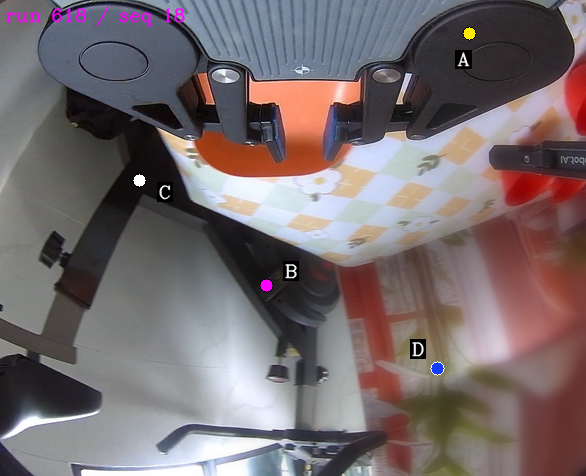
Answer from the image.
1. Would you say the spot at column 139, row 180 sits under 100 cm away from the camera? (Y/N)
Y
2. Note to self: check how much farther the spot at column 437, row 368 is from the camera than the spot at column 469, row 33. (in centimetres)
Around 49.9 cm deeper.
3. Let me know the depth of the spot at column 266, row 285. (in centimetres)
63.1 cm from the camera.
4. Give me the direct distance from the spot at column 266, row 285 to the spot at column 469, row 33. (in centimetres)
Somewhere around 63.5 cm.
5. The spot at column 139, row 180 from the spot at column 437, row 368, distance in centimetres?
Best guess: 76.6 cm.
